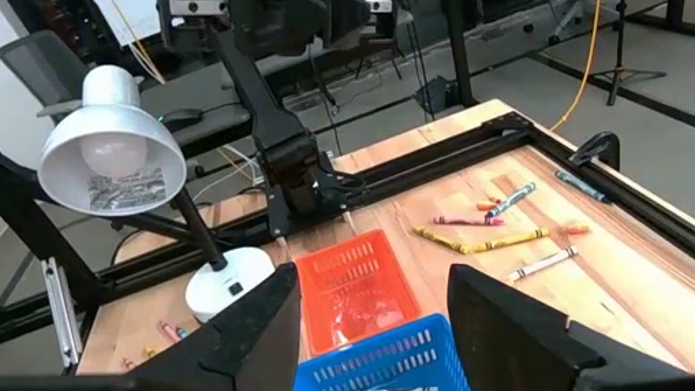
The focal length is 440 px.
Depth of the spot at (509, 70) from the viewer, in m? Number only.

2.995

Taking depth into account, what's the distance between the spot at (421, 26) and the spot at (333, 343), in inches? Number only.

130.0

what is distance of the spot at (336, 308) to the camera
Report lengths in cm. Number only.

53.3

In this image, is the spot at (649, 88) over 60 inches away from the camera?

Yes.

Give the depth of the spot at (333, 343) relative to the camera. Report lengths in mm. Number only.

485

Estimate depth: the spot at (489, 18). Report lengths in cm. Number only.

363.2

